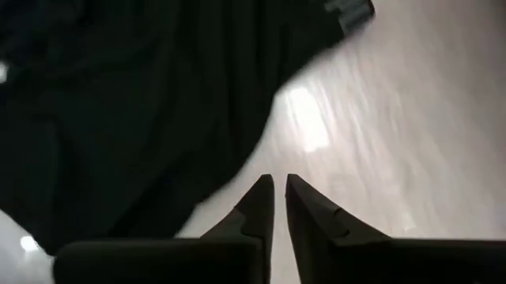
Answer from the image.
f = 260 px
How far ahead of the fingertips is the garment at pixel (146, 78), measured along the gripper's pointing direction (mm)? Around 119 millimeters to go.
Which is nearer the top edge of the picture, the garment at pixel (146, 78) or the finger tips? The garment at pixel (146, 78) is closer to the top edge than the finger tips.
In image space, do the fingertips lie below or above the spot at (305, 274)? In the picture, the fingertips are above the spot at (305, 274).
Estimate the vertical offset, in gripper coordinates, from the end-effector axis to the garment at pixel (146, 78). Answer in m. It's 0.032 meters up in the gripper's frame.
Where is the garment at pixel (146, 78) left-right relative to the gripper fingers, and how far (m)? Just about 0.099 meters to the left.
